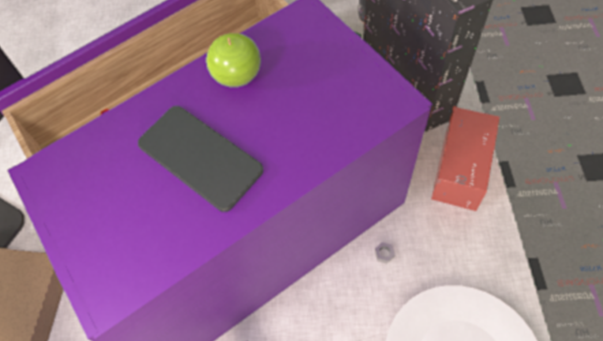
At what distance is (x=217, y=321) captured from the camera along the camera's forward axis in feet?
2.505

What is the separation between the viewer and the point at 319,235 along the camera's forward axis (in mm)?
761

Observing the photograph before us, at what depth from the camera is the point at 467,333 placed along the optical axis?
0.813 meters

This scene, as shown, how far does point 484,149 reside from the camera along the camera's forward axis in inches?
33.81

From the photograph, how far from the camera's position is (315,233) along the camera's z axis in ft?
2.450

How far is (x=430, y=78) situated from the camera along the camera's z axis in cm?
85.2

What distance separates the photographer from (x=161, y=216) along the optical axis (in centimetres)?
61.8

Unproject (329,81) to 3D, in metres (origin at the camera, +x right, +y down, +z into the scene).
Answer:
(0.033, -0.108, 0.688)

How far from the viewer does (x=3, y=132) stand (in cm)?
99.3

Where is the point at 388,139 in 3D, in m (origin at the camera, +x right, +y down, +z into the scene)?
(0.097, -0.036, 0.656)

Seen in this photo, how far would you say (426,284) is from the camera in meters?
0.848

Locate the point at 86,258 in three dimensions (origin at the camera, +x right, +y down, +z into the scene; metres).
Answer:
(-0.226, 0.092, 0.600)
